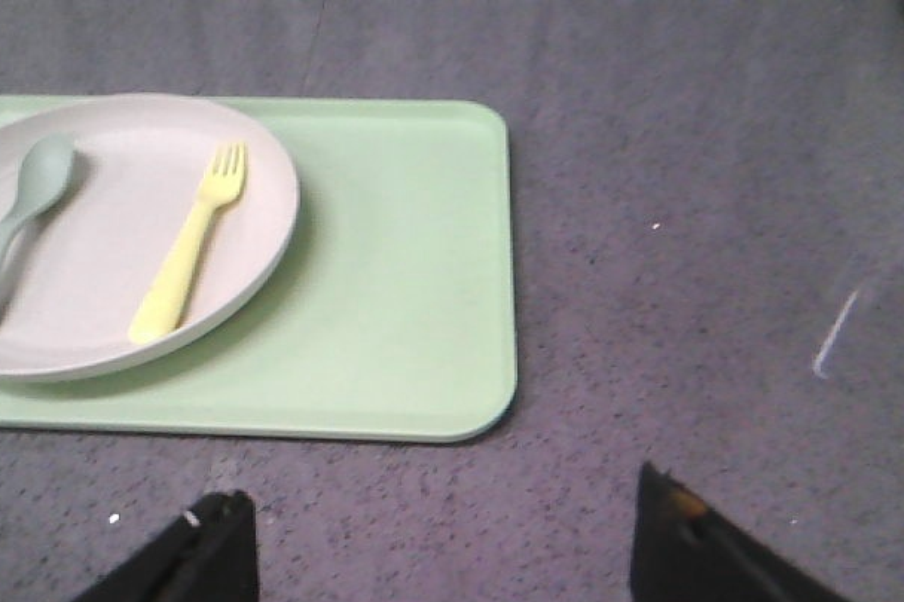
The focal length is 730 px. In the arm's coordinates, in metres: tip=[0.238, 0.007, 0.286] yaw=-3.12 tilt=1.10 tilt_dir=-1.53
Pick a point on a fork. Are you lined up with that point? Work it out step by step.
Fork: pixel (159, 311)
Spot straight below the gripper: below the picture
Error right in the picture ≈ -0.147 m
Error up in the picture ≈ 0.208 m
Picture right, in the arm's axes = (cos(yaw), sin(yaw)) = (cos(-3.12), sin(-3.12)) = (-1.000, -0.022)
Picture up, in the arm's axes = (-sin(yaw), cos(yaw)) = (0.022, -1.000)
Move = error right · picture right + error up · picture up = -0.147 · (-1.000, -0.022) + 0.208 · (0.022, -1.000) = (0.152, -0.205) m
New position = tip + move = (0.238, 0.007) + (0.152, -0.205) = (0.390, -0.198) m
Length of the move = √(0.152² + (-0.205)²) = 0.255 m
Lined up (within 0.02 m)? 0.255 ≥ 0.02, so no
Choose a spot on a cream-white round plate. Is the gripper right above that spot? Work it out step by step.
Cream-white round plate: pixel (84, 266)
Spot straight below the gripper: below the picture
Error right in the picture ≈ -0.200 m
Error up in the picture ≈ 0.249 m
Picture right, in the arm's axes = (cos(yaw), sin(yaw)) = (cos(-3.12), sin(-3.12)) = (-1.000, -0.022)
Picture up, in the arm's axes = (-sin(yaw), cos(yaw)) = (0.022, -1.000)
Move = error right · picture right + error up · picture up = -0.200 · (-1.000, -0.022) + 0.249 · (0.022, -1.000) = (0.205, -0.245) m
New position = tip + move = (0.238, 0.007) + (0.205, -0.245) = (0.443, -0.238) m
Length of the move = √(0.205² + (-0.245)²) = 0.319 m
Lined up (within 0.02 m)? 0.319 ≥ 0.02, so no
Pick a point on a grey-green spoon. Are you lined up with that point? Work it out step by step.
Grey-green spoon: pixel (45, 177)
Spot straight below the gripper: below the picture
Error right in the picture ≈ -0.236 m
Error up in the picture ≈ 0.314 m
Picture right, in the arm's axes = (cos(yaw), sin(yaw)) = (cos(-3.12), sin(-3.12)) = (-1.000, -0.022)
Picture up, in the arm's axes = (-sin(yaw), cos(yaw)) = (0.022, -1.000)
Move = error right · picture right + error up · picture up = -0.236 · (-1.000, -0.022) + 0.314 · (0.022, -1.000) = (0.243, -0.309) m
New position = tip + move = (0.238, 0.007) + (0.243, -0.309) = (0.481, -0.302) m
Length of the move = √(0.243² + (-0.309)²) = 0.393 m
Lined up (within 0.02 m)? 0.393 ≥ 0.02, so no
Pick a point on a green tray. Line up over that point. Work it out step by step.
Green tray: pixel (378, 333)
Spot straight below the gripper: below the picture
Error right in the picture ≈ -0.037 m
Error up in the picture ≈ 0.198 m
Picture right, in the arm's axes = (cos(yaw), sin(yaw)) = (cos(-3.12), sin(-3.12)) = (-1.000, -0.022)
Picture up, in the arm's axes = (-sin(yaw), cos(yaw)) = (0.022, -1.000)
Move = error right · picture right + error up · picture up = -0.037 · (-1.000, -0.022) + 0.198 · (0.022, -1.000) = (0.041, -0.197) m
New position = tip + move = (0.238, 0.007) + (0.041, -0.197) = (0.279, -0.190) m
Length of the move = √(0.041² + (-0.197)²) = 0.201 m
Lined up already (within 0.02 m)? 0.201 ≥ 0.02, so no
